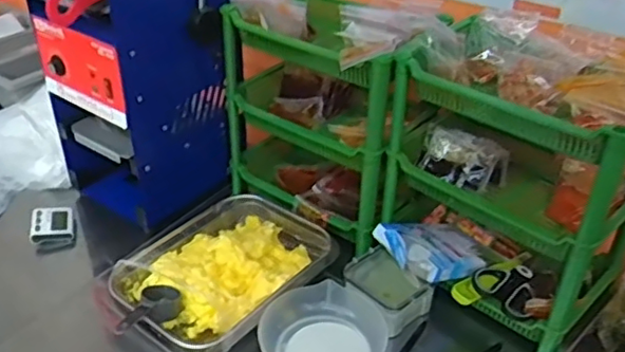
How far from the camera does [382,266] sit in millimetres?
921

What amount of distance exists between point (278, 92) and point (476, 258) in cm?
43.5

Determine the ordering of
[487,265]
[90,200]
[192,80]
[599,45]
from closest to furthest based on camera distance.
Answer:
1. [599,45]
2. [487,265]
3. [192,80]
4. [90,200]

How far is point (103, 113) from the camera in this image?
0.93 meters

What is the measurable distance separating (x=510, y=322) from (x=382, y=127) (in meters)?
0.31

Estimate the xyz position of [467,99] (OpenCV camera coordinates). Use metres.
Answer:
(0.178, -0.087, 0.740)

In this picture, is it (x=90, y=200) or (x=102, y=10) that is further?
(x=90, y=200)

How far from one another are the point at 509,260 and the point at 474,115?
27.1 centimetres

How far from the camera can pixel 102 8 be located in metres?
0.85

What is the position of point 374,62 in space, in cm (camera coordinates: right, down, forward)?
(7.8, -14.2, 80.7)

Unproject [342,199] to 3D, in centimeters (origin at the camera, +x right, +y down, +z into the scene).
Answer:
(4.9, 3.9, 105.0)

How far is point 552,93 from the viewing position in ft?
2.45

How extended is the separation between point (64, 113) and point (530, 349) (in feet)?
2.58

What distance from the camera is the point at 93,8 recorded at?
0.84 metres

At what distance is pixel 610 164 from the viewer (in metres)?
0.69

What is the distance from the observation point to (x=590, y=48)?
793mm

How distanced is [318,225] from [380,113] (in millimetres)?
222

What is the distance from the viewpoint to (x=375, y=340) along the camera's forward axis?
81.9cm

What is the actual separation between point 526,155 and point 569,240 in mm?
180

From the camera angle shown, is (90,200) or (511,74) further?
(90,200)

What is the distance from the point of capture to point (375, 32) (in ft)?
2.76

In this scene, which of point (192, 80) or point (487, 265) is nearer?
point (487, 265)

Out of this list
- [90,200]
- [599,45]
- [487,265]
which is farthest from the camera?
[90,200]
